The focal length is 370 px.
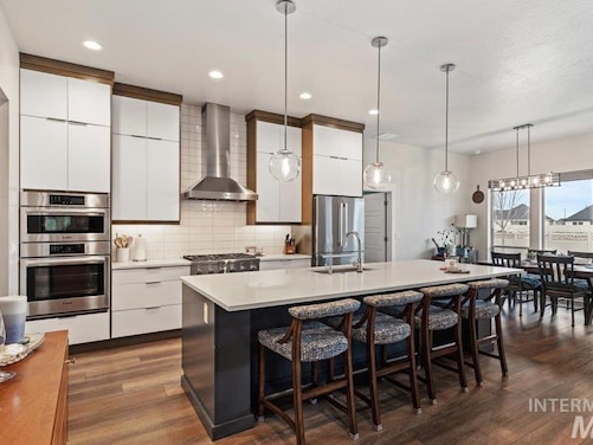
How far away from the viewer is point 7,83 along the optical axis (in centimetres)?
313

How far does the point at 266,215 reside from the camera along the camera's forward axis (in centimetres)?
524

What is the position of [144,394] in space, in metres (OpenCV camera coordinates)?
(-1.17, 1.33, 2.90)

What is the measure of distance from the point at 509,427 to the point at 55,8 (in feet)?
14.3

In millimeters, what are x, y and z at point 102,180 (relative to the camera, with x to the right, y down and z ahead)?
(-2039, -443, 3971)

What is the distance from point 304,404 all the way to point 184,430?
851 millimetres

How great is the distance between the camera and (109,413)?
262cm

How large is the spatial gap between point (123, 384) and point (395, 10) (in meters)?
3.64

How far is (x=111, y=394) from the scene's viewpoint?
2.91 metres

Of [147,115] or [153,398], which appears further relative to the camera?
[147,115]

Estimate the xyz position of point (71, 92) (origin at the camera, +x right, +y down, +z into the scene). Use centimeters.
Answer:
(-226, -131, 382)

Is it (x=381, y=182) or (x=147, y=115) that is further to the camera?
(x=147, y=115)

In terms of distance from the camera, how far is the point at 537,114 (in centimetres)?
512

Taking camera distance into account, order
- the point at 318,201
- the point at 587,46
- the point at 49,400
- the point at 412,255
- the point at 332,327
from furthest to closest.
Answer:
the point at 412,255
the point at 318,201
the point at 587,46
the point at 332,327
the point at 49,400

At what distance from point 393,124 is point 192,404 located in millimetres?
4834

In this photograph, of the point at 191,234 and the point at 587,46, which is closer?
the point at 587,46

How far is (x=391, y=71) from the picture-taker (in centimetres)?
382

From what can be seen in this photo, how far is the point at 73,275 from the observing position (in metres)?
3.81

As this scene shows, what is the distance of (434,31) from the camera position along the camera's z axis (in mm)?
3001

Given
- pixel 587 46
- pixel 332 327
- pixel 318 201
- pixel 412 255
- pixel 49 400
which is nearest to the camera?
pixel 49 400

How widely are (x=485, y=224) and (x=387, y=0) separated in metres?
6.32

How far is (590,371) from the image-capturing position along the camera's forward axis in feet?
10.6

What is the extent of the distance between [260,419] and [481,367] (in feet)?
7.04
